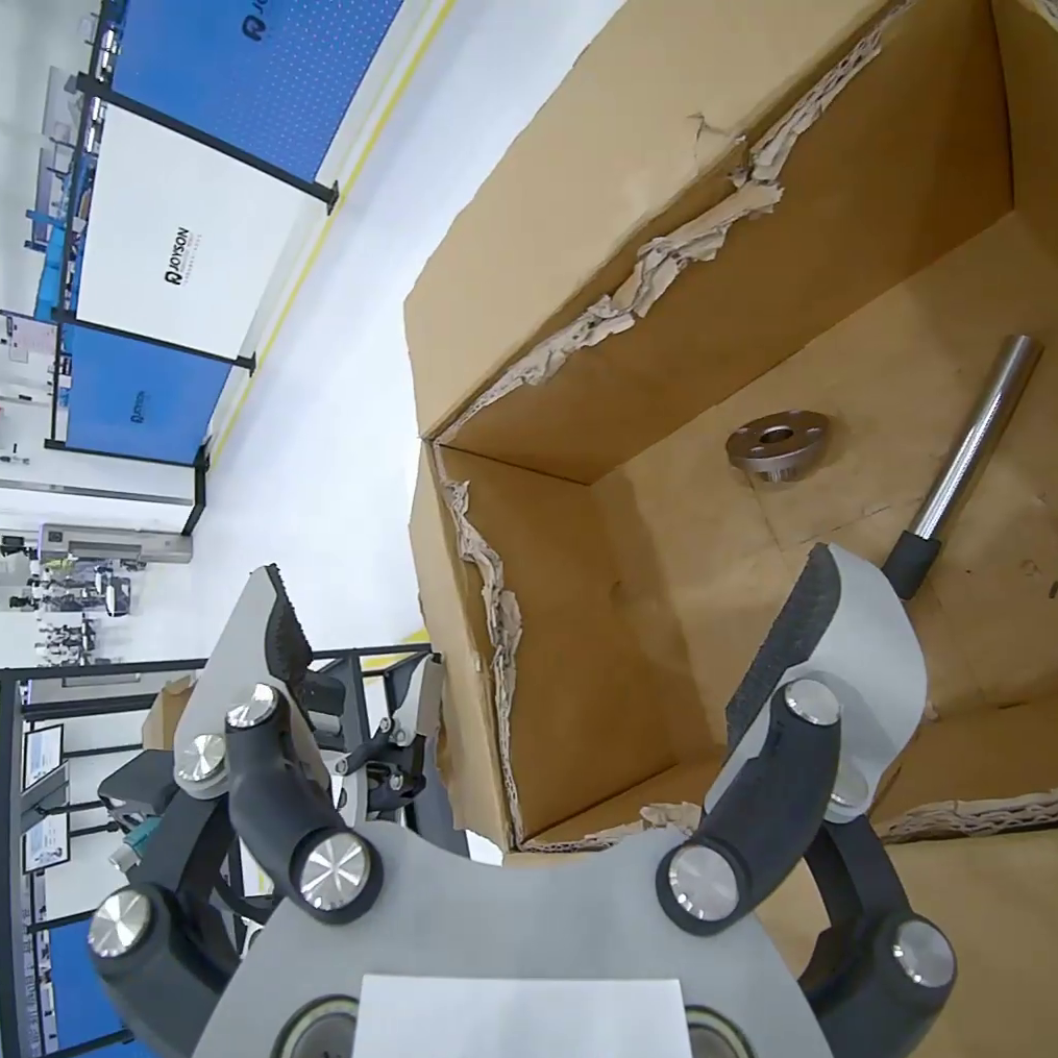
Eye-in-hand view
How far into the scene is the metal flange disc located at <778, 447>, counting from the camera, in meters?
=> Roughly 0.289 m from the viewpoint.
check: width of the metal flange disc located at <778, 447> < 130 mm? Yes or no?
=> Yes
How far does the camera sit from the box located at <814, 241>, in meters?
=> Close to 0.228 m.
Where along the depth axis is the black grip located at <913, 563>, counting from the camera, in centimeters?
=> Roughly 24.4 cm.
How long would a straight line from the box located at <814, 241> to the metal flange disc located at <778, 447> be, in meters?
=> I get 0.110 m.
